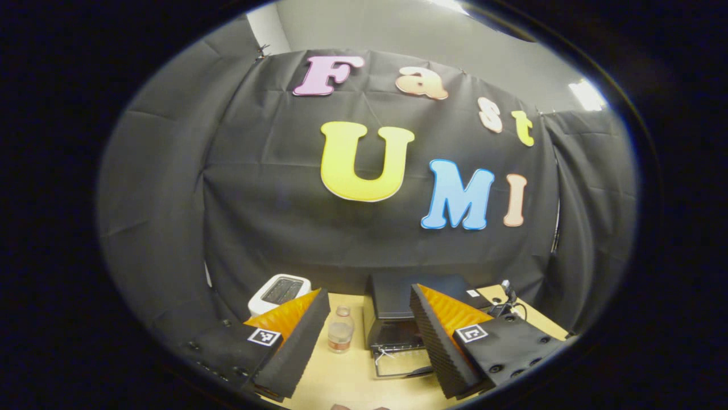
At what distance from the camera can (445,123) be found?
66.9cm

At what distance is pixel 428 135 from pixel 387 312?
0.74 m

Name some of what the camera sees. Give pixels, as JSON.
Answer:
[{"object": "glass door", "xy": [404, 361]}]

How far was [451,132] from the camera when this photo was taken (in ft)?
2.23

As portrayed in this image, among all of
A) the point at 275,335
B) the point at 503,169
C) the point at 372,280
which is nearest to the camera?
the point at 275,335

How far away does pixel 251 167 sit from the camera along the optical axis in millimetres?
614

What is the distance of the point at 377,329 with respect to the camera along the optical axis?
1.167 ft

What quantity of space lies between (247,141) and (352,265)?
73.6 cm

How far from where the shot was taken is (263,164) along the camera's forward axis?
62.1cm

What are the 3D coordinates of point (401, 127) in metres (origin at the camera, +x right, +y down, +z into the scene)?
(0.153, -0.379, 0.667)

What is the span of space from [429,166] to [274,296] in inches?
29.57

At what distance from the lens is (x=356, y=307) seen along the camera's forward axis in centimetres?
62.6

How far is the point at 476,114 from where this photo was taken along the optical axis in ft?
2.17

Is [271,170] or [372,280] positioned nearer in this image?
[372,280]

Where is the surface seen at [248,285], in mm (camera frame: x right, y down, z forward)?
(-562, 418, 677)

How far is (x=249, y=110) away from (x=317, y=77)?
0.35m

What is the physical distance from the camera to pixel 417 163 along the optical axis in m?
0.69

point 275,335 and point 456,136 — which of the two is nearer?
point 275,335
